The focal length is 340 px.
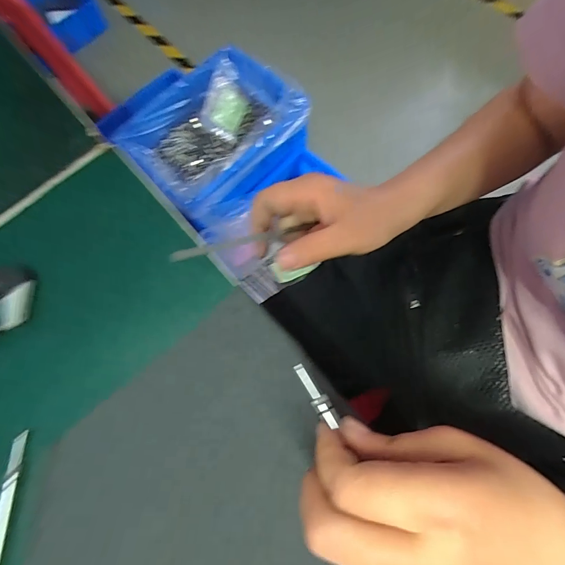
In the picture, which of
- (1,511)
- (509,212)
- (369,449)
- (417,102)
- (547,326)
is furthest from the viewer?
(417,102)

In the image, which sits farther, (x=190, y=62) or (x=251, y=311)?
(x=190, y=62)

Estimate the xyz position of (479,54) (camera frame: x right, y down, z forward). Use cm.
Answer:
(80.3, -93.2, 137.8)

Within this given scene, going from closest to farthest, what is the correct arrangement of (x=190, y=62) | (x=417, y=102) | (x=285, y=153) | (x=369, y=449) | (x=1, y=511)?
(x=369, y=449) → (x=1, y=511) → (x=285, y=153) → (x=190, y=62) → (x=417, y=102)

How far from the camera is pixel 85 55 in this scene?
46.89 inches

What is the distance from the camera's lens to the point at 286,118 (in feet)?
2.582

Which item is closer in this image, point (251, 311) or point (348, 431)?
point (348, 431)

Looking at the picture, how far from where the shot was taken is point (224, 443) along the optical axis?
0.663 ft

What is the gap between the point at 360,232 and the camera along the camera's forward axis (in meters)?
0.227

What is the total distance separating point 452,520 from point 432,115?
1.715 m

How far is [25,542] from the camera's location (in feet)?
0.628

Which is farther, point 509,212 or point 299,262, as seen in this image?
point 509,212

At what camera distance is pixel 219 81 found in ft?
2.693

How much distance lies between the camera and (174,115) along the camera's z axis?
33.46 inches

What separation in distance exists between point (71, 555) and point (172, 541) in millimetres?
55

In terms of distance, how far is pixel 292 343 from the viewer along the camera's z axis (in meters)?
0.218

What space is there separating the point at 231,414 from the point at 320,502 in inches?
3.29

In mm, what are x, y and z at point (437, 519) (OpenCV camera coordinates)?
(56, 85, 121)

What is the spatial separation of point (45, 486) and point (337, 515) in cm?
17.8

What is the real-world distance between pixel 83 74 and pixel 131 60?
311mm

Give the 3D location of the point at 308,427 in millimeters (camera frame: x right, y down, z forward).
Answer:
(15, 86, 201)

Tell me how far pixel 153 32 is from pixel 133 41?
0.254 feet

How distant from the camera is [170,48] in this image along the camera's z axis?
116.3 centimetres
